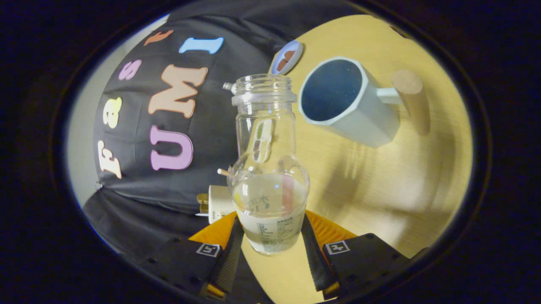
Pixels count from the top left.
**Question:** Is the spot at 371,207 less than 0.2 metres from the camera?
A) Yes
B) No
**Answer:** A

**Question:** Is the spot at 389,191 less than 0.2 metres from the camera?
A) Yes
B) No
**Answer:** A

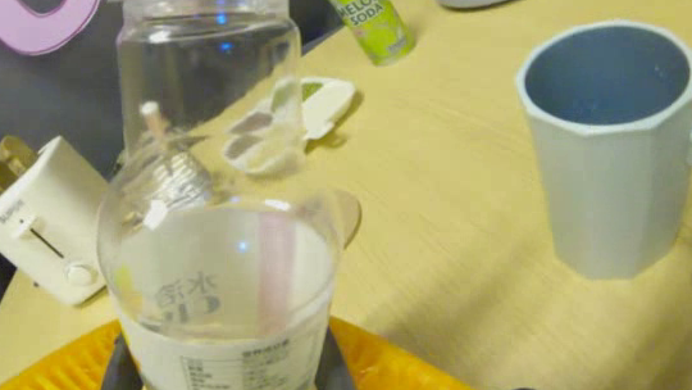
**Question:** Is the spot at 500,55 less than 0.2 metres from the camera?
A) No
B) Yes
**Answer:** A

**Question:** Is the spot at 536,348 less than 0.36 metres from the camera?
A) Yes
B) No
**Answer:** A

